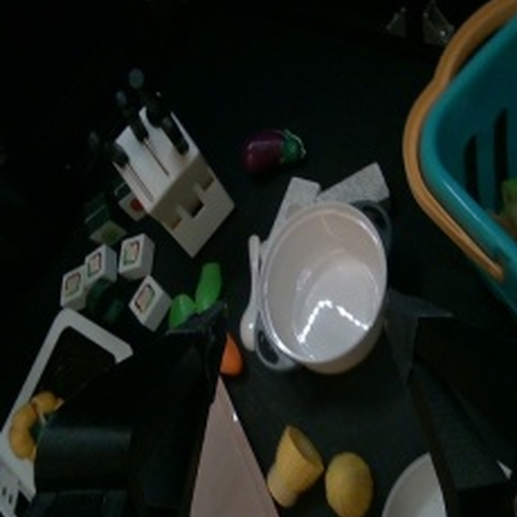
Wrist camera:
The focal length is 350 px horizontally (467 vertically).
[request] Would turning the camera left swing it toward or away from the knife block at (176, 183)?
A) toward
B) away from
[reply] A
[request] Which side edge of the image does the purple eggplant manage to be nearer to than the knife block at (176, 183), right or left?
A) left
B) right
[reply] B
